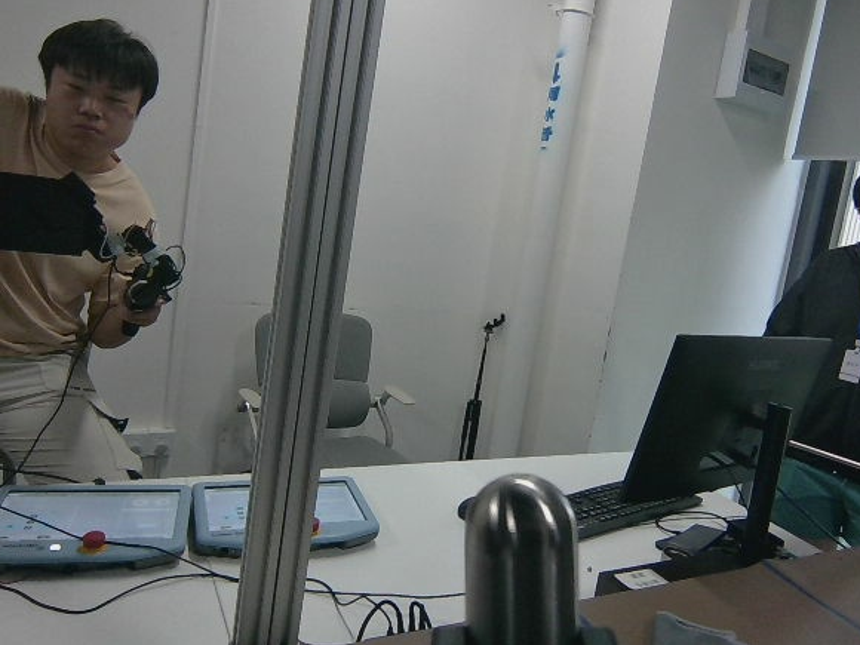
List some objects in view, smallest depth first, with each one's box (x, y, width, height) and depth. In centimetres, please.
1. black computer monitor: [621, 335, 209, 223], 126.1 cm
2. gray cloth: [0, 353, 142, 132], 140.2 cm
3. black keyboard: [566, 482, 135, 58], 144.3 cm

